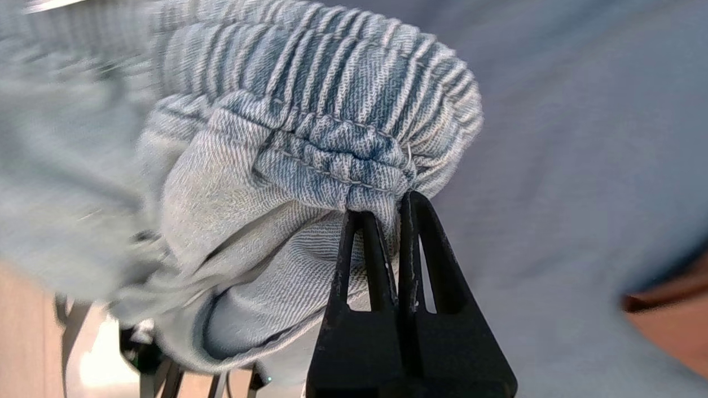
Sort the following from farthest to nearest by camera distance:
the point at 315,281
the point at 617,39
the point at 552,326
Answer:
the point at 552,326 > the point at 617,39 > the point at 315,281

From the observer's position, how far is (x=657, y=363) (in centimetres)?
31.1

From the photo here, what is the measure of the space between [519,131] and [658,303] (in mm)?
189

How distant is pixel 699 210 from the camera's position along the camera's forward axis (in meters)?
0.249

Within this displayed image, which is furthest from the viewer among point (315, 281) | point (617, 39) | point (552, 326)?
point (552, 326)

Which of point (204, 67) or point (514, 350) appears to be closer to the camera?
point (204, 67)

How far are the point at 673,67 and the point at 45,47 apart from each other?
0.325 m

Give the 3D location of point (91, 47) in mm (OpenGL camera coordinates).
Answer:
(-114, 66, -158)

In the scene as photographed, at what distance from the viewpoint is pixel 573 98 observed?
21.6cm

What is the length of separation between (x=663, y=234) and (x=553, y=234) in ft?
0.274

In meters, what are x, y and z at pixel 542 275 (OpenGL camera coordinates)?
(0.138, -0.057, -0.266)

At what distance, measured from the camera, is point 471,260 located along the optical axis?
0.254 metres

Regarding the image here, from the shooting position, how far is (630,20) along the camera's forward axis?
19.5 centimetres

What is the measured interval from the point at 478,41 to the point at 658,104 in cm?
12.0

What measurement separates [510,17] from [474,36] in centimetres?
2.2

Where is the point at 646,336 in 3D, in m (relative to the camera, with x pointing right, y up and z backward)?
(0.237, -0.112, -0.292)

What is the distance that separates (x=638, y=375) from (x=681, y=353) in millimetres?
43

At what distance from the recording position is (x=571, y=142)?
0.227 meters

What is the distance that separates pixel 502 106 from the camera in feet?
0.706

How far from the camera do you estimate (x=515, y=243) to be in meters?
0.251

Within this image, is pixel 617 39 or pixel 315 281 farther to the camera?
pixel 617 39

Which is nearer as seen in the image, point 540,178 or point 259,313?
point 259,313

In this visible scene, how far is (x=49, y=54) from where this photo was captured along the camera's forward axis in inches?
6.36
